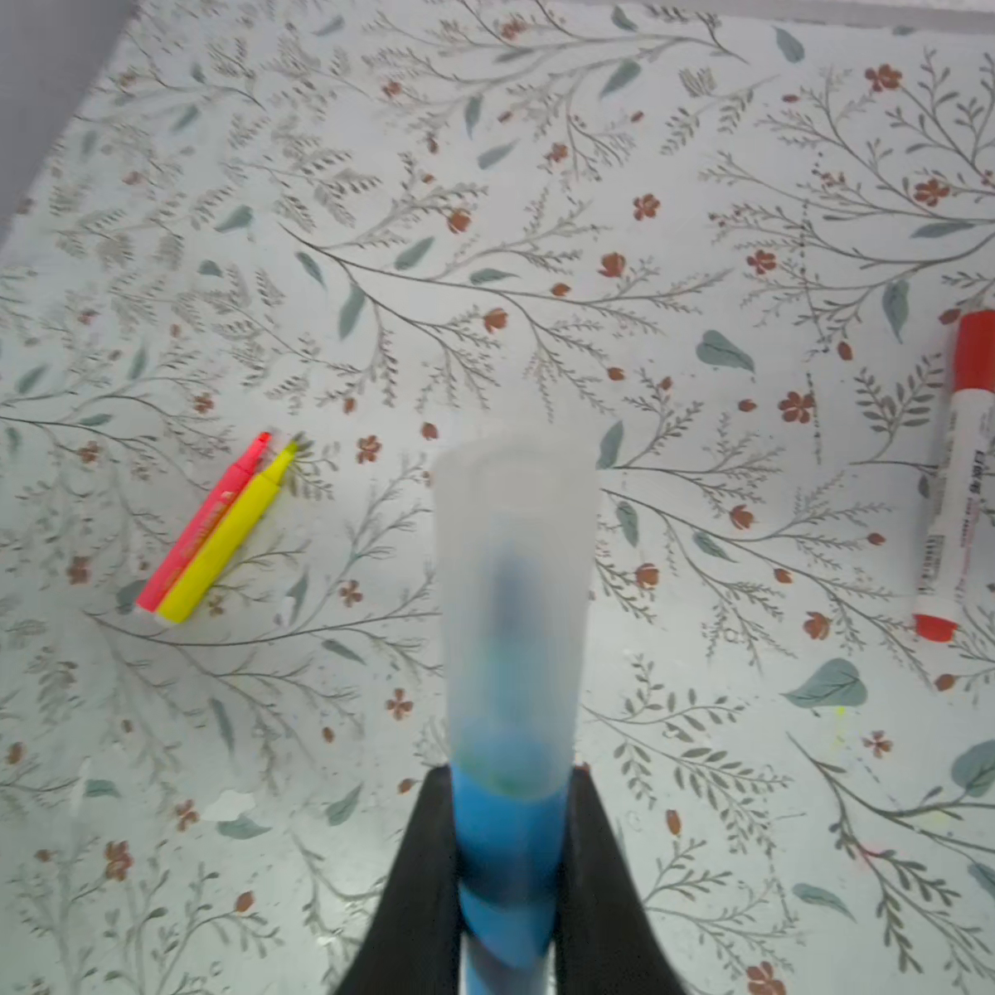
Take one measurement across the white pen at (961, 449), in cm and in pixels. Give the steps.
Actual span: about 14.7 cm
Edges: (930, 640), (985, 309)
Span in the image = sqrt((985 - 930)^2 + (640 - 309)^2) = 336 px
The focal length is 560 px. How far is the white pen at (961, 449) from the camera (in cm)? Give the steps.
Depth = focal length * actual span / span in the image = 560 * 14.7 / 336 = 24.5 cm
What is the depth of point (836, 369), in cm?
28.1
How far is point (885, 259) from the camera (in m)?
0.289
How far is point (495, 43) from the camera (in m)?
0.389
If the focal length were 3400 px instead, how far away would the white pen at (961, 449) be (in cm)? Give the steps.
Depth = focal length * actual span / span in the image = 3400 * 14.7 / 336 = 148.8 cm
